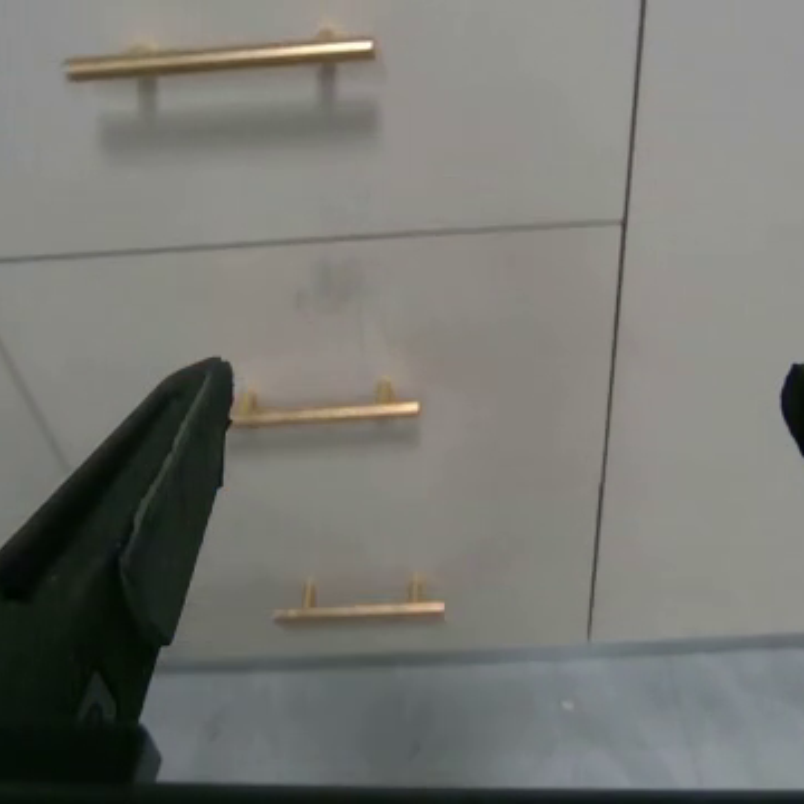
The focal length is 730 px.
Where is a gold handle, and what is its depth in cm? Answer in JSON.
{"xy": [316, 52], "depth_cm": 36.2}
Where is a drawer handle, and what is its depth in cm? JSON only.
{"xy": [251, 416], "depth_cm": 53.8}
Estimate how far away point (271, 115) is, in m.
0.405
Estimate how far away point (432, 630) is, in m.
0.776
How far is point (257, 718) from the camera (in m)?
0.788
